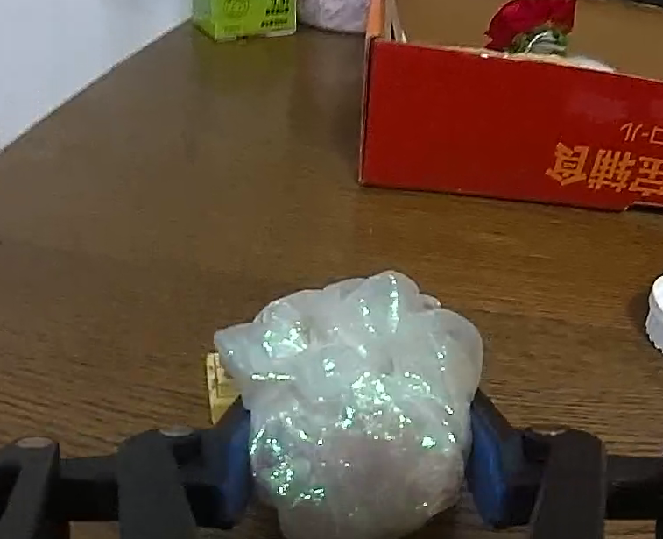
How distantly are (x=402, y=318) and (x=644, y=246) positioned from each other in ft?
0.62

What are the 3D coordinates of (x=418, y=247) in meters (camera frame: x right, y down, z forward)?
(0.035, -0.009, 0.264)

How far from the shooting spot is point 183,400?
0.625 ft

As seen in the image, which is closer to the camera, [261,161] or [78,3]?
[261,161]

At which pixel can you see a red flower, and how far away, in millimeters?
[530,21], 309 millimeters

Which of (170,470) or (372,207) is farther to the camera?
(372,207)

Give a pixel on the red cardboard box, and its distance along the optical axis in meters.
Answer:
(622, 157), 0.275 meters

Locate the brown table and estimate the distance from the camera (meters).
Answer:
(105, 227), 0.265 meters

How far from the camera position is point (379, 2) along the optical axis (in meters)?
0.32

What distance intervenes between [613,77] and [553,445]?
20.7 cm

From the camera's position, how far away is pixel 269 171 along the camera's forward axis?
1.022ft

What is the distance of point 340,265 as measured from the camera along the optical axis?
0.822ft

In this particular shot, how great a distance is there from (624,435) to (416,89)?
6.41 inches

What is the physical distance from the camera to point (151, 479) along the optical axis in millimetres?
86

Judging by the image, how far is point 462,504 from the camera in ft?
0.53

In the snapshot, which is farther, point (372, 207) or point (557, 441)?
point (372, 207)

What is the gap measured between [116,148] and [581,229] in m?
0.23

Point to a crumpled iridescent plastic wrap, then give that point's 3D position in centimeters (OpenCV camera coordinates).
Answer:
(355,393), at (0.4, 2.4, 12.2)

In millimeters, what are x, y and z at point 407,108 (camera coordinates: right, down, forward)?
(32, -69, 274)

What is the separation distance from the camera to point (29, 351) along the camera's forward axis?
202 mm

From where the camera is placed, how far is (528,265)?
0.26m
